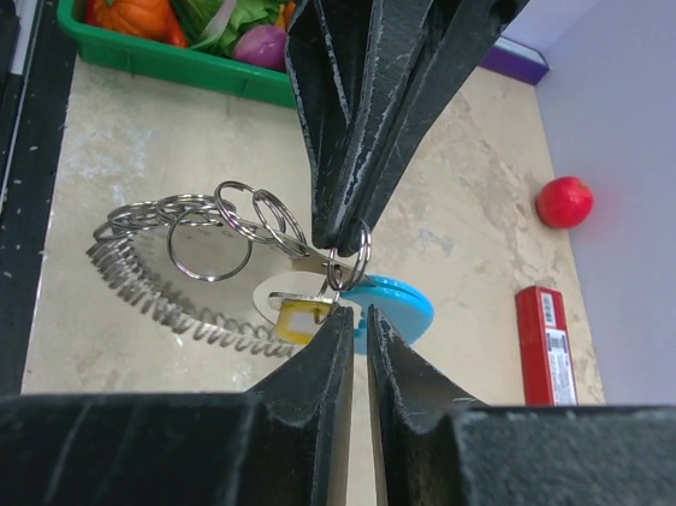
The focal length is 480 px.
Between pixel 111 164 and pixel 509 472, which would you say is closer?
pixel 509 472

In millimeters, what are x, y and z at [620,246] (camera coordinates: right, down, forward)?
(409, -9, 661)

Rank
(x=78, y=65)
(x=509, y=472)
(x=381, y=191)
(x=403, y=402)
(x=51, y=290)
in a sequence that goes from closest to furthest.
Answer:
(x=509, y=472) < (x=403, y=402) < (x=381, y=191) < (x=51, y=290) < (x=78, y=65)

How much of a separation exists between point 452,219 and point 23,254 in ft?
1.625

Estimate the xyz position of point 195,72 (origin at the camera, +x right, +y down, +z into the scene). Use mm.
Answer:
(-157, -199, 531)

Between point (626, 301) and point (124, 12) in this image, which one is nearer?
point (124, 12)

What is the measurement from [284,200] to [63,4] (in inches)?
11.08

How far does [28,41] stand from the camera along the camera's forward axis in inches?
19.77

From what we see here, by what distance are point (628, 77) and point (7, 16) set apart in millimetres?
757

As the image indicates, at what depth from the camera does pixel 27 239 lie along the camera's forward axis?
1.445 ft

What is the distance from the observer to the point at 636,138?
655 millimetres

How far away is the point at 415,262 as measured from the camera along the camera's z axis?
0.602 metres

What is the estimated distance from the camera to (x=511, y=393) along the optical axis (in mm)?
592

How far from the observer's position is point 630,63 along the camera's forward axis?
2.215 feet

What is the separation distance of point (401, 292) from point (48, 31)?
1.753ft

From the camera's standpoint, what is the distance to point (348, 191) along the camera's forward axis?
13.7cm

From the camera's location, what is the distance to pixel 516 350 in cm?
62.0

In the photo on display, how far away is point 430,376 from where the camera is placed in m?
0.089

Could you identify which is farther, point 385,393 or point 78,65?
point 78,65

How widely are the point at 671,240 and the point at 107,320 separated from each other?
673mm

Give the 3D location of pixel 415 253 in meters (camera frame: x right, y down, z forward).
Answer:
(0.100, 0.000, 0.607)

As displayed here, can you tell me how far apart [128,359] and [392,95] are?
0.396 meters

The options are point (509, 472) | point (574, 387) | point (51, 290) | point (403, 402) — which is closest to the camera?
point (509, 472)
